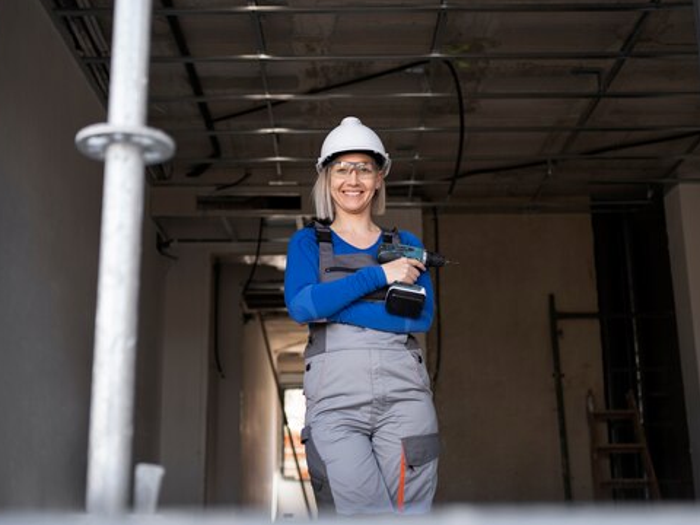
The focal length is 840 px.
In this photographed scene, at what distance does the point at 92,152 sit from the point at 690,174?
634 cm

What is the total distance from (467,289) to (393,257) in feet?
17.7

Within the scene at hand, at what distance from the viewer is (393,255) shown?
2.13m

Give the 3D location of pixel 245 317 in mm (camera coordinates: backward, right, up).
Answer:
(-8708, -1085, -569)

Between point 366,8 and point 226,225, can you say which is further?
point 226,225

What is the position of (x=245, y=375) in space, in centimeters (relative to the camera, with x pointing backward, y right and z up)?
(-856, -107, -116)

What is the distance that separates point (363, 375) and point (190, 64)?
136 inches

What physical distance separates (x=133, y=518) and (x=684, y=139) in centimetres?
607

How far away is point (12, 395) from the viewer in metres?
3.40

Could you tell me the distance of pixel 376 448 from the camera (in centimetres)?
194

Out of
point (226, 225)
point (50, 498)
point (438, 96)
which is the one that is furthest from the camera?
point (226, 225)

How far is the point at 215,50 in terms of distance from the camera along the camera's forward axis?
4.87 meters

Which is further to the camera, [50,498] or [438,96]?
[438,96]

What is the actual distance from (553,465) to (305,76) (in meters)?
3.93

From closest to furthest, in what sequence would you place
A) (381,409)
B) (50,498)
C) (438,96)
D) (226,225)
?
(381,409)
(50,498)
(438,96)
(226,225)

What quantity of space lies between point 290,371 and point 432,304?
14.7 m

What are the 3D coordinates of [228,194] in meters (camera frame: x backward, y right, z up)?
(-6.37, -0.93, 0.52)

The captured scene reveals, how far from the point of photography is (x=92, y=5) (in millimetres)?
4300

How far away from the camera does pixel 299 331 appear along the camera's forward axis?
1165cm

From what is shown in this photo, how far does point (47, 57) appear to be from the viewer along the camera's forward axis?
3.96 metres

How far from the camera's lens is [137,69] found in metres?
0.89

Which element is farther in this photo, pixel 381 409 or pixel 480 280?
pixel 480 280

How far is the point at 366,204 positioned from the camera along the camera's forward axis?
224cm
